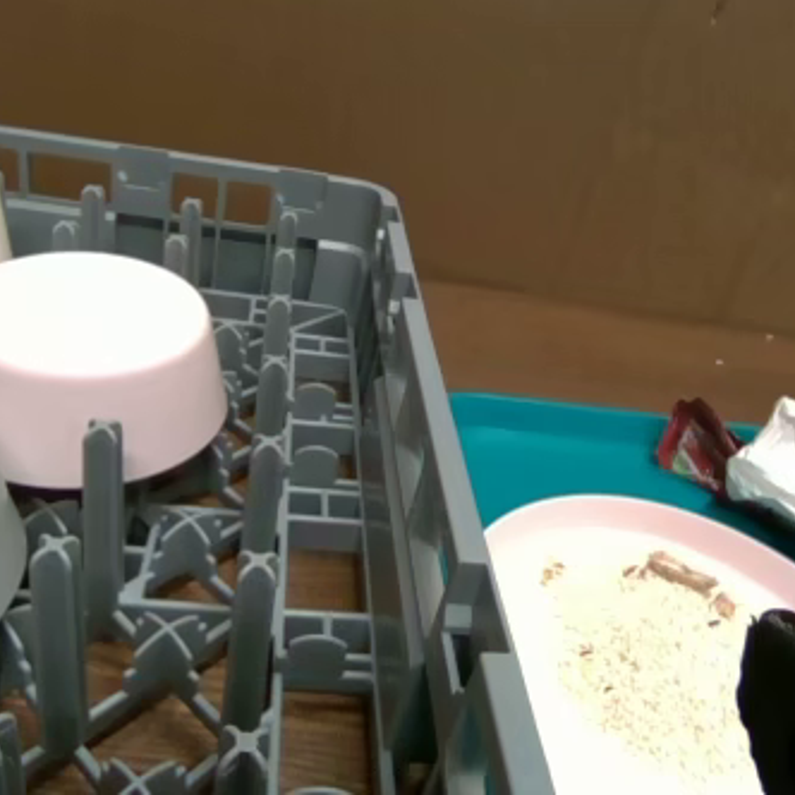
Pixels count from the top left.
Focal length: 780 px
Tell me which is farther from the gripper's fingertips, the teal tray near <549, 448> or the bowl near <75, 336>.
=> The teal tray
To open up space between the gripper and the plate near <575, 528>, which way should the gripper move sideways?
=> Left
In the image, is the bowl near <75, 336> down or up with respect to the plate near <575, 528>?
=> Up
